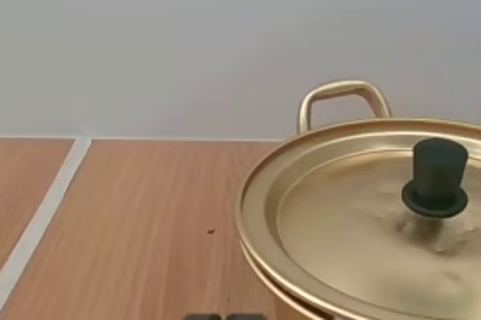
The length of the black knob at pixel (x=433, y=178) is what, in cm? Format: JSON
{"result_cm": 3.3}
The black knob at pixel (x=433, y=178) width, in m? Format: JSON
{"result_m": 0.020}
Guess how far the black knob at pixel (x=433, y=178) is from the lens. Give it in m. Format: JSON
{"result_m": 0.270}
